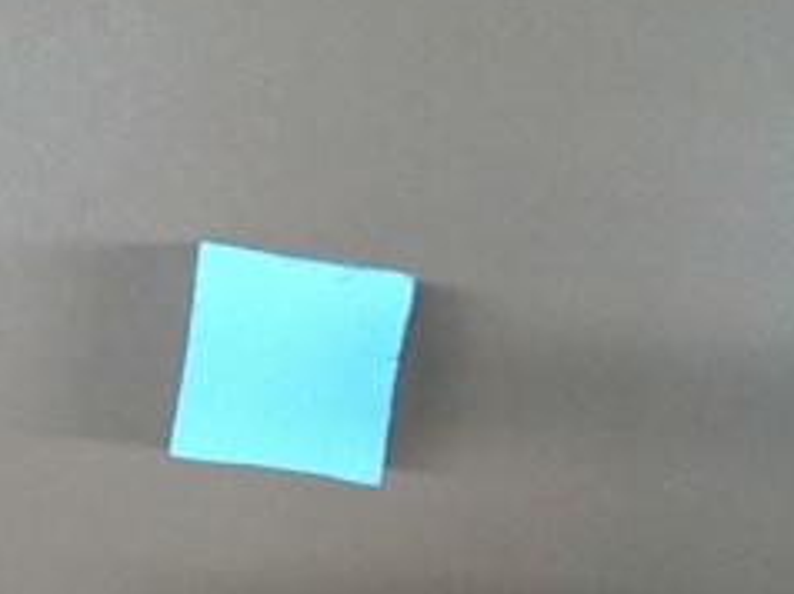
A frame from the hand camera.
### The sky-blue block is how far from the camera? Answer in a sentence.
It's 13.8 in away.

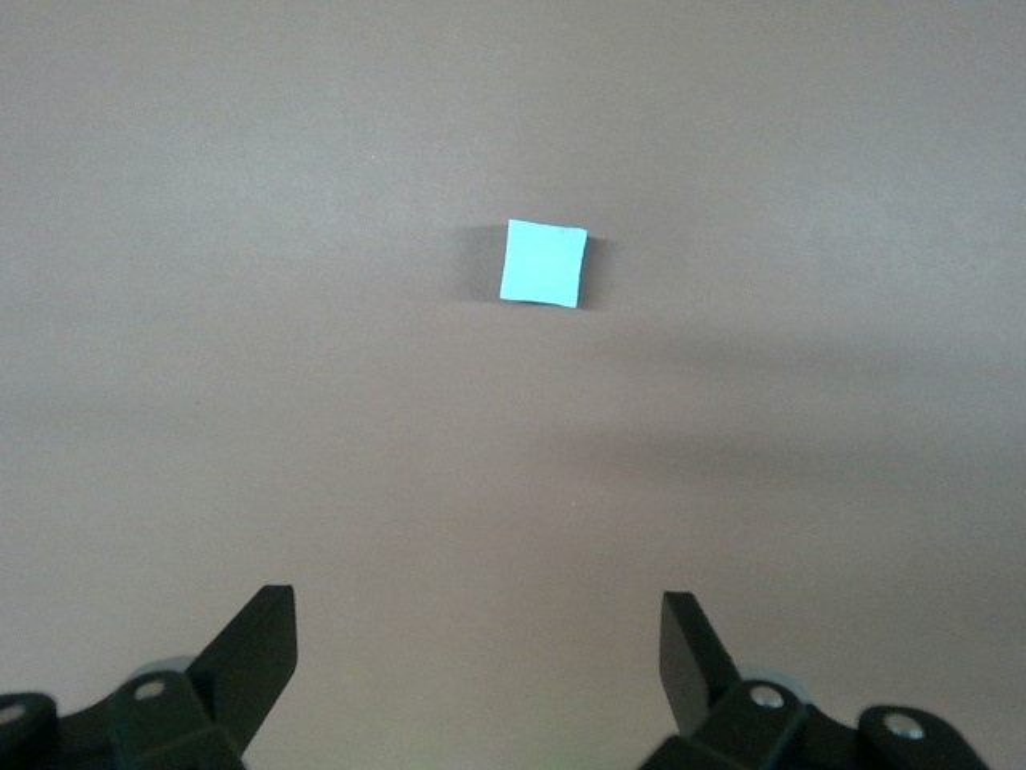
### The sky-blue block is how far from the camera? Answer in a sentence.
It's 18.4 in away.

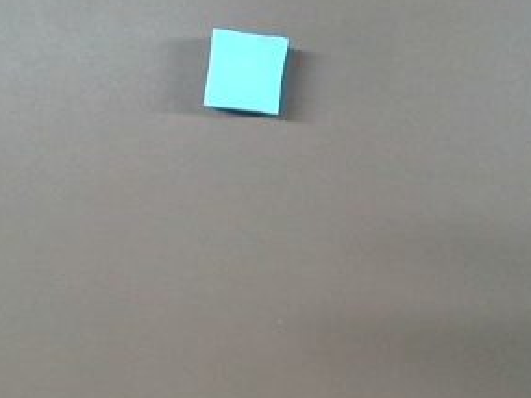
### The sky-blue block is how far from the camera? Answer in a sentence.
It's 21.7 in away.

